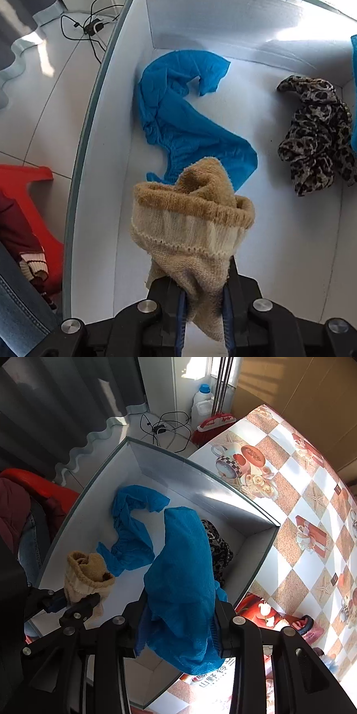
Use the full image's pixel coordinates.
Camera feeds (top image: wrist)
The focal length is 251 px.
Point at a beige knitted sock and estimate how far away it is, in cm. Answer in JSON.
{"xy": [192, 218], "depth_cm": 8.9}
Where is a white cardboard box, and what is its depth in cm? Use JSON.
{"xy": [111, 145], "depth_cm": 14.7}
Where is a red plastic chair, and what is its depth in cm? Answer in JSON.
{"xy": [5, 178], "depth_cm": 44.0}
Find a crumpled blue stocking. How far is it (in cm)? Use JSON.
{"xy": [184, 121], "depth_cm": 17.5}
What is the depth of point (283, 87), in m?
0.196
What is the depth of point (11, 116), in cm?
72.1
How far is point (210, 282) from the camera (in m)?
0.088
